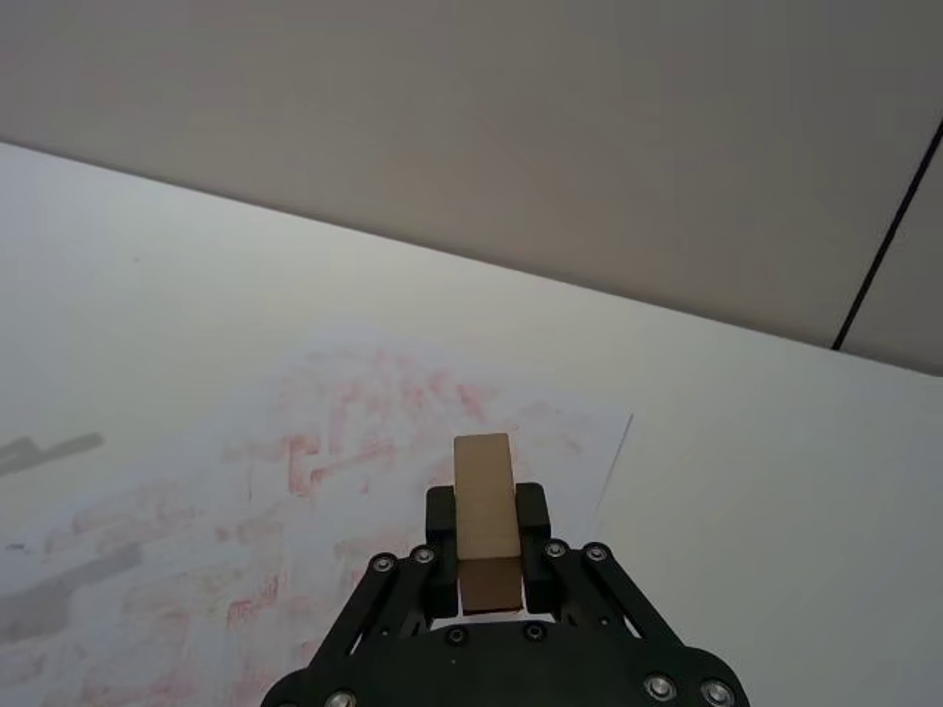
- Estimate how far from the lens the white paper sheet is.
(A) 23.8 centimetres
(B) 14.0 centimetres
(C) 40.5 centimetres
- A
